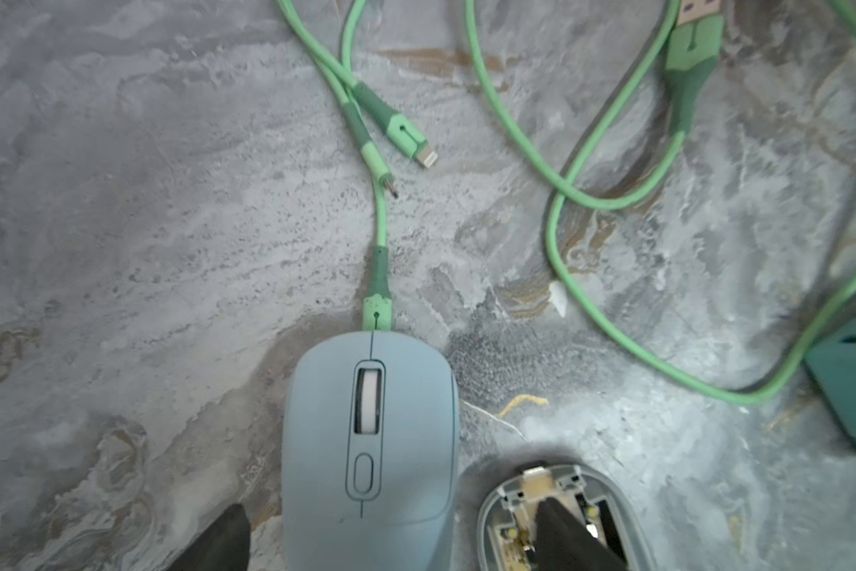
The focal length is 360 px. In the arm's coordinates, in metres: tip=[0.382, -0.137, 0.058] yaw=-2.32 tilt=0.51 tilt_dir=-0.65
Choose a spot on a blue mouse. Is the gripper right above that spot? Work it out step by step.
Blue mouse: pixel (372, 404)
Spot straight below the gripper: (394, 506)
Gap right in the image ~ -0.006 m
Gap up in the image ~ 0.026 m
Image right, in the arm's axes = (cos(yaw), sin(yaw)) = (cos(-2.32), sin(-2.32)) = (-0.681, -0.732)
Image up, in the arm's axes = (-sin(yaw), cos(yaw)) = (0.732, -0.681)
Move = gap right * image right + gap up * image up = -0.006 * (-0.681, -0.732) + 0.026 * (0.732, -0.681) = (0.023, -0.013) m
Goal = tip + move = (0.382, -0.137) + (0.023, -0.013) = (0.405, -0.150) m
Distance to move = sqrt(0.023**2 + (-0.013)**2) = 0.026 m
Lined up (within 0.02 m)? 0.026 >= 0.02, so no
